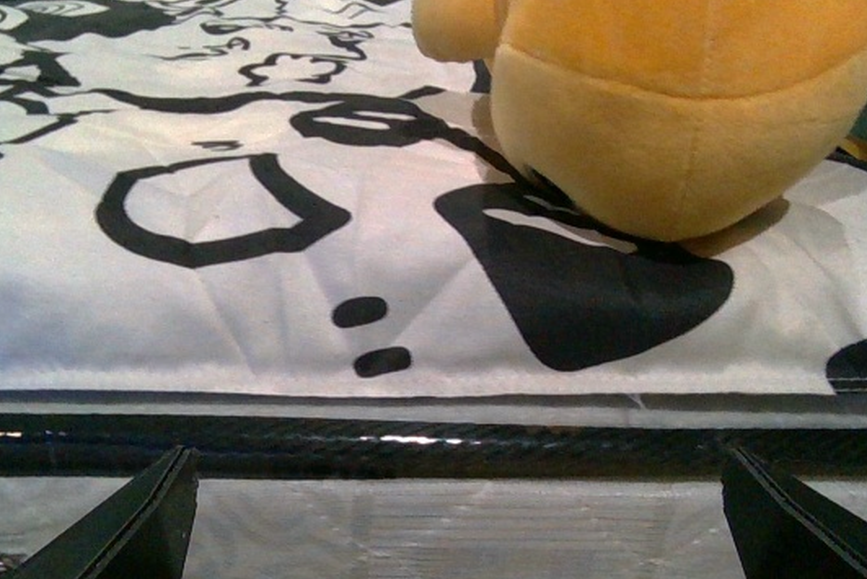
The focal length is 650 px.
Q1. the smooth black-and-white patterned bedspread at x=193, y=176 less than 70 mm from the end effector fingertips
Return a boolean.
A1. false

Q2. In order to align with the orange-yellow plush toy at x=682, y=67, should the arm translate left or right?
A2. Right!

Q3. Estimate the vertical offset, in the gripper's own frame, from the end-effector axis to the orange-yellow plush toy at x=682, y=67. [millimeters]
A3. 47 mm up.

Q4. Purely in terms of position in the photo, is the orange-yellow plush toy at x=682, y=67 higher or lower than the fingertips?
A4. Higher.

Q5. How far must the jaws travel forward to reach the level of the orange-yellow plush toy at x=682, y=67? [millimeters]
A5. About 85 mm.

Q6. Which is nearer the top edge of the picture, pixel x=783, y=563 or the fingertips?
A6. The fingertips.

